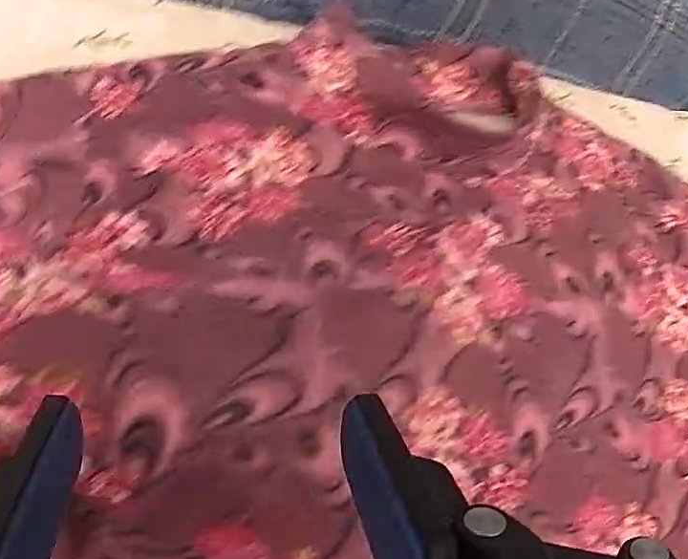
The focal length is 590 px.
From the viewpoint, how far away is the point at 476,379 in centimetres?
22.0

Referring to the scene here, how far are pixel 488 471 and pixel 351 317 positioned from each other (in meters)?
0.079

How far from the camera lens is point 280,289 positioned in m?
0.193

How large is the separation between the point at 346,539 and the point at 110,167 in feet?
0.499

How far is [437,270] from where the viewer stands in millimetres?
219

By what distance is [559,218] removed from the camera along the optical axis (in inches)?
9.99

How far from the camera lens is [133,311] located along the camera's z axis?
17.1cm

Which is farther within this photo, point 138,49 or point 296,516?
point 138,49

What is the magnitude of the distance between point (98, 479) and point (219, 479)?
35 millimetres

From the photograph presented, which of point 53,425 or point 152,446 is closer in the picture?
point 53,425

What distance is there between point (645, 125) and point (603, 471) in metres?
0.278

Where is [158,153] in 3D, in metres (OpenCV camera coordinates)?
(-0.068, -0.047, 0.209)

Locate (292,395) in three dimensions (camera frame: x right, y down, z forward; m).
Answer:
(-0.016, 0.037, 0.188)

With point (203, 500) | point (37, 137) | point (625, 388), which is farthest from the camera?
point (625, 388)

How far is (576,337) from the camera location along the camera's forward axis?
0.804 ft

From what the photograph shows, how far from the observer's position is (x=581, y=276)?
9.87 inches

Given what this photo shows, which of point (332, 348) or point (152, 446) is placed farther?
point (332, 348)

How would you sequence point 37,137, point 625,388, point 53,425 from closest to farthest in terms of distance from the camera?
point 53,425
point 37,137
point 625,388

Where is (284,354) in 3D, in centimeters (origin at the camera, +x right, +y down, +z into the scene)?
(-1.9, 2.4, 19.0)

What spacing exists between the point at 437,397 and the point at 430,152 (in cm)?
10.4

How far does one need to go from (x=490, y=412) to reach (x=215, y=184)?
13.4 centimetres

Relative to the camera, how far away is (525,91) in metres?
0.299

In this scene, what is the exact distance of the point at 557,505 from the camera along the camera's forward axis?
210mm
